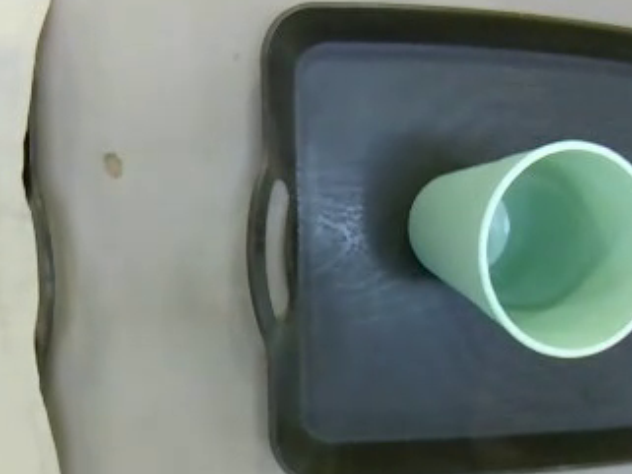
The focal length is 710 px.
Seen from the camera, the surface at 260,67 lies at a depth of 40.3 cm.
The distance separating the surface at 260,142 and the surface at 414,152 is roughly 9.3 cm.
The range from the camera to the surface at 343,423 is 44.4 cm.
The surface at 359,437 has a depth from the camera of 44.6 cm.
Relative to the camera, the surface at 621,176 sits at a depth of 28.8 cm.
